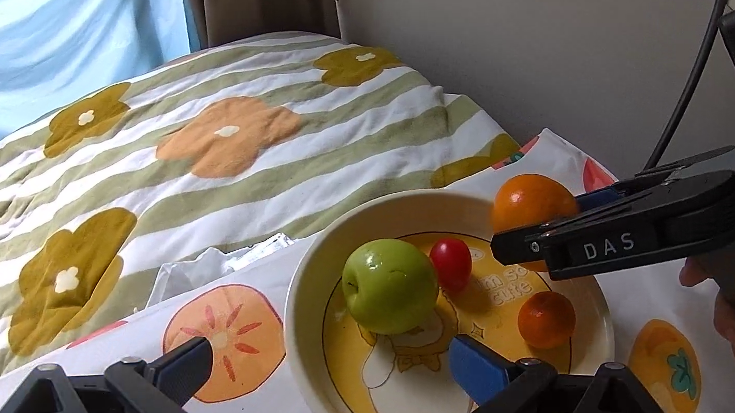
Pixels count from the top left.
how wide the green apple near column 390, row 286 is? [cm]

roughly 5.6cm

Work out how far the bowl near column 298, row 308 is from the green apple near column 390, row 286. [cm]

roughly 5.4cm

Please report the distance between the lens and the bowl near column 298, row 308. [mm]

roughly 218mm

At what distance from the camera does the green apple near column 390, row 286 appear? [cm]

roughly 20.5cm

